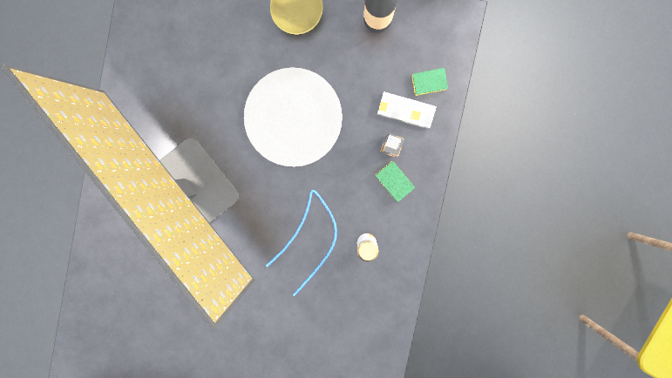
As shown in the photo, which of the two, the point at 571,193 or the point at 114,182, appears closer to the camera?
the point at 114,182

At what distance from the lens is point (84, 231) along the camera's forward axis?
146.4cm

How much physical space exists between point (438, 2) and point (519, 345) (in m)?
1.411

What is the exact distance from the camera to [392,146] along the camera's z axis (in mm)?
1248

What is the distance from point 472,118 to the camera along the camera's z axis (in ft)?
6.719

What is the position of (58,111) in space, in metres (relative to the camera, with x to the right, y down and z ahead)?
(-0.528, -0.149, 1.005)

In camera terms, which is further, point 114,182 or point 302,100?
point 302,100

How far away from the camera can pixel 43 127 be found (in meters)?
2.110

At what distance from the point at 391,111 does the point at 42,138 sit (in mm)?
1512

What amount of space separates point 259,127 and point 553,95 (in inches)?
48.90

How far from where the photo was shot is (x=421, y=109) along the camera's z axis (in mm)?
1380

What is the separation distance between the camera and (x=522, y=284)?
208.0cm

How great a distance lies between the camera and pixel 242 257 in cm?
145.3

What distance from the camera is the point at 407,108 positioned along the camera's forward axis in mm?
1381

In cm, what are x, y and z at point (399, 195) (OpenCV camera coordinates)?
(17.0, 1.7, 139.0)

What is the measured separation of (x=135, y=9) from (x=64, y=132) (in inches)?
23.72

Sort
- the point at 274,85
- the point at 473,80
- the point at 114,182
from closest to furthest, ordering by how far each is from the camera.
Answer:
the point at 114,182 → the point at 274,85 → the point at 473,80
